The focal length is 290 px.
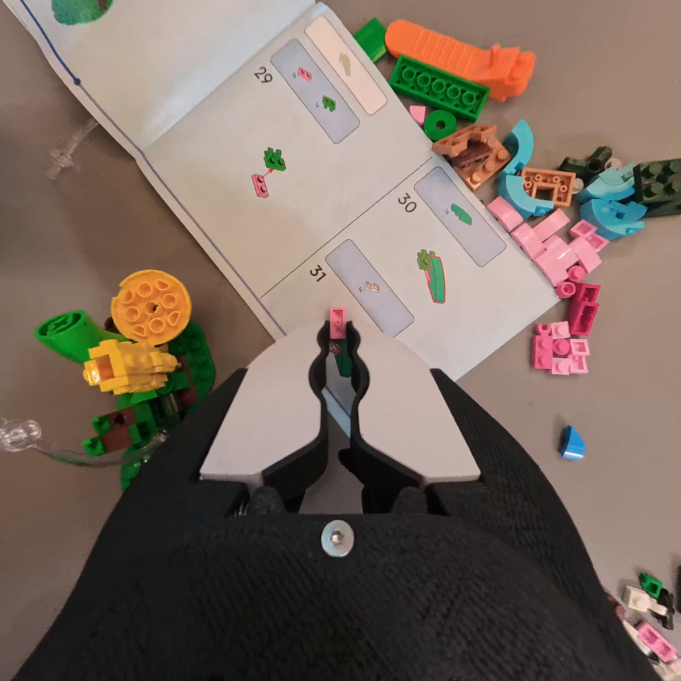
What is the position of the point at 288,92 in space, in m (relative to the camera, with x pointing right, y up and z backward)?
(-0.027, 0.127, -0.146)

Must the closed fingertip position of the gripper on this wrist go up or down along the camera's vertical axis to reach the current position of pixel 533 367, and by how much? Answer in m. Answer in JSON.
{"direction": "down", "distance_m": 0.022}

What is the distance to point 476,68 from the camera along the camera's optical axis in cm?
14.0

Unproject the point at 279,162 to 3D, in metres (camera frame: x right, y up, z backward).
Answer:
(-0.032, 0.092, -0.148)

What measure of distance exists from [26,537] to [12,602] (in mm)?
36

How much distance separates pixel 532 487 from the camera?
0.202 feet

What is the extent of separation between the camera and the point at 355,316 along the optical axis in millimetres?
147

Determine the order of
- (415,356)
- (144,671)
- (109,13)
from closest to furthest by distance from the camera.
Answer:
(144,671)
(415,356)
(109,13)

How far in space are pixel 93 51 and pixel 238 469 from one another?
207 millimetres

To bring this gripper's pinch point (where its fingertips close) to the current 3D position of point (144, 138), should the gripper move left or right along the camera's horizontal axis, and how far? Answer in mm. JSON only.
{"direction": "left", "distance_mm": 102}

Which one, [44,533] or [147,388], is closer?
[147,388]

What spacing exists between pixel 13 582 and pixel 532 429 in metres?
0.288

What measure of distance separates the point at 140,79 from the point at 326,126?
0.093m

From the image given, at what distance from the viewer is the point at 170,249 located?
15.3 cm

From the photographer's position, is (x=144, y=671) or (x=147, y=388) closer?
(x=144, y=671)

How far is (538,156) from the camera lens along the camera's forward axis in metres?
0.144

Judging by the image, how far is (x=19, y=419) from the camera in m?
0.157

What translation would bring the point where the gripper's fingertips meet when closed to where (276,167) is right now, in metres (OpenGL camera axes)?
(-0.033, 0.082, -0.004)

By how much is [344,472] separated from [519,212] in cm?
15.6

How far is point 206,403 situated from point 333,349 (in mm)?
75

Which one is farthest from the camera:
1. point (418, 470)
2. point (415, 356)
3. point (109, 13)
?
point (109, 13)

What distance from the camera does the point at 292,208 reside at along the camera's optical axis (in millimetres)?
149

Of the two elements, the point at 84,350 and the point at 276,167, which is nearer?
the point at 84,350

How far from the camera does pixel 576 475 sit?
140mm

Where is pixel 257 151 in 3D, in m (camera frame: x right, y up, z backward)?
(-0.043, 0.098, -0.148)

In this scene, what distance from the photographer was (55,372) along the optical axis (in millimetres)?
156

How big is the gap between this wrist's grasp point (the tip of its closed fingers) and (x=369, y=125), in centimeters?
10.3
